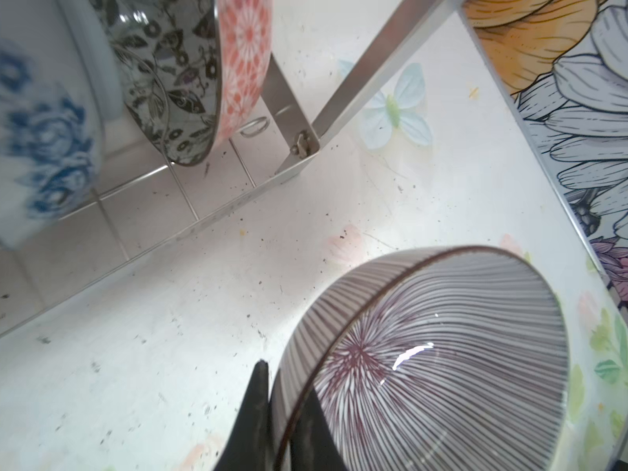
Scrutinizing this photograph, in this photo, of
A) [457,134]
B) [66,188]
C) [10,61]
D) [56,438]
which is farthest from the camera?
[457,134]

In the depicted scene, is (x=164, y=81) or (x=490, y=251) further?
(x=164, y=81)

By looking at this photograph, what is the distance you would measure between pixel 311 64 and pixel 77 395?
280 millimetres

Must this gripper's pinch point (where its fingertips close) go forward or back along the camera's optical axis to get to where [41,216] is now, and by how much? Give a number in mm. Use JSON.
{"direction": "back", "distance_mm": 19}

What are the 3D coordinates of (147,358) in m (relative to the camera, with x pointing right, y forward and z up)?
(-0.103, 0.153, -0.071)

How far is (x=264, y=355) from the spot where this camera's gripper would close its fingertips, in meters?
0.097

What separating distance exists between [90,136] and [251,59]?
0.198ft

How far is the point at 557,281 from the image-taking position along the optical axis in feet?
1.110

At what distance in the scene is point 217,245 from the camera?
179mm

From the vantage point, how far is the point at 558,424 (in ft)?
0.375

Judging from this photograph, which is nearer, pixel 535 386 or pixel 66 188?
pixel 66 188

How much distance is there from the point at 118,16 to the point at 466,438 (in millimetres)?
255

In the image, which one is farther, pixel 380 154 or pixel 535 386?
pixel 380 154

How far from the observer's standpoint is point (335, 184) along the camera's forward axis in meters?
0.227

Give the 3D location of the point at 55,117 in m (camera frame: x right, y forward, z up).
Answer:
(-0.073, 0.065, 0.031)

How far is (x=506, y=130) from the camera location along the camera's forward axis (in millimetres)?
339

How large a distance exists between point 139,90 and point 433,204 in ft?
0.846

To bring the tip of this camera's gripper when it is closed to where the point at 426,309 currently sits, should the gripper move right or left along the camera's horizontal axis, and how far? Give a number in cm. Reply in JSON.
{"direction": "right", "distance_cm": 6.2}

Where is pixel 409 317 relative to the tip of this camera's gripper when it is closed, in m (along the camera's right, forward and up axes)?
(0.055, 0.032, 0.013)

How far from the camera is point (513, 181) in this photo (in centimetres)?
33.2

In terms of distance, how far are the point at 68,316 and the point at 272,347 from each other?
127 millimetres

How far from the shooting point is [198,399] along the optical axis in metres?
0.163

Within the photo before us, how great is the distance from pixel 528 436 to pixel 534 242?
27.6cm

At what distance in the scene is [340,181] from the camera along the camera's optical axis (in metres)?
0.230

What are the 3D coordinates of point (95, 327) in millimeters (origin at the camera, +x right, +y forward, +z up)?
(-130, 143, -51)

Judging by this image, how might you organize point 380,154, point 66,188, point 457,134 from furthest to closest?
point 457,134 → point 380,154 → point 66,188

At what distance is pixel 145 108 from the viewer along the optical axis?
140mm
